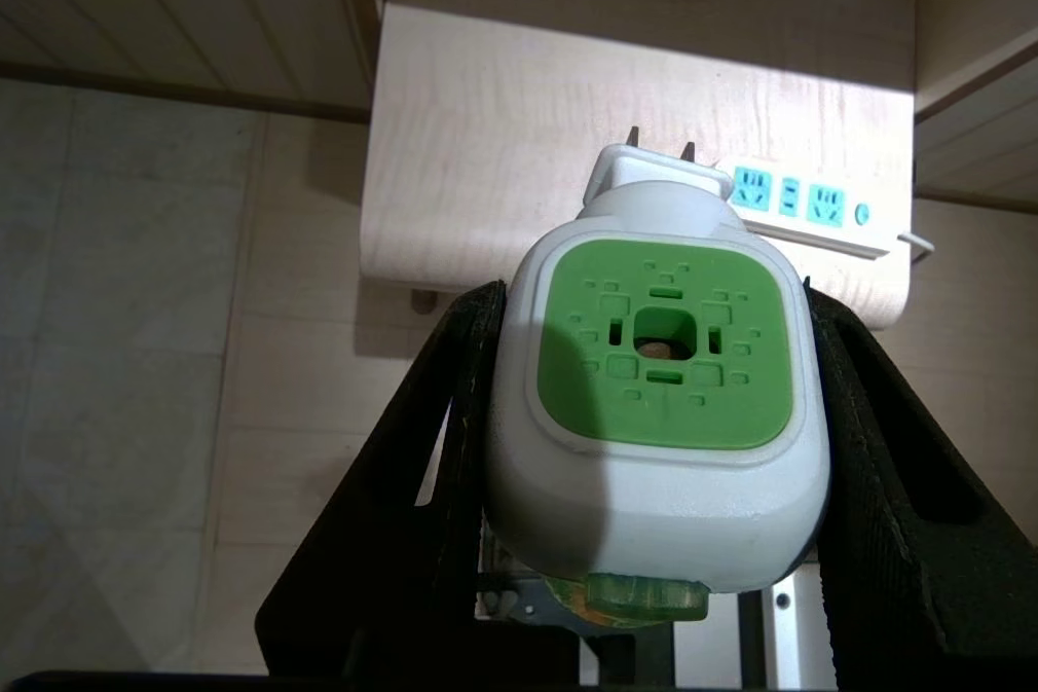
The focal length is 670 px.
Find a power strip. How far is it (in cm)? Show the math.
Location: (805, 207)
Endpoints: (799, 243), (817, 172)
Span in the image = √((817 − 799)² + (243 − 172)²) = 73 px
Actual span ≈ 5.9 cm
Distance from the camera = focal length × actual span ÷ span in the image = 670 × 5.9 ÷ 73 = 54.2 cm
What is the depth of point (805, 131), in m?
0.581
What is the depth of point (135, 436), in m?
1.183
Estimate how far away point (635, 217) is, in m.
0.118
